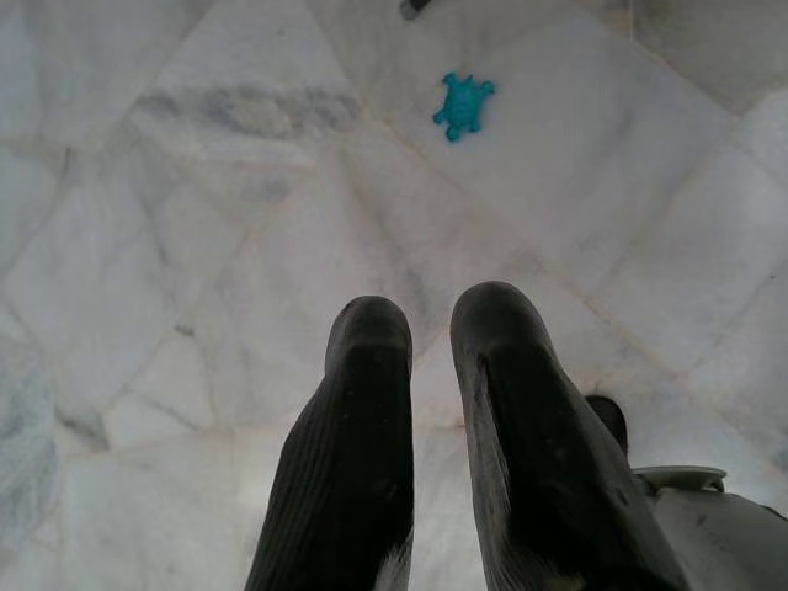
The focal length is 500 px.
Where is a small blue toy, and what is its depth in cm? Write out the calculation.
Location: (466, 97)
Edges: (451, 140), (471, 77)
Size in pixels = √((471 − 451)² + (140 − 77)²) = 66 px
Physical size ≈ 8.9 cm
Distance from the camera = focal length × physical size ÷ size in pixels = 500 × 8.9 ÷ 66 = 67.4 cm
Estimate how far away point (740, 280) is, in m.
0.606
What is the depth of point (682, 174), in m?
0.625
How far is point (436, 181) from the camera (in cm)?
69.0
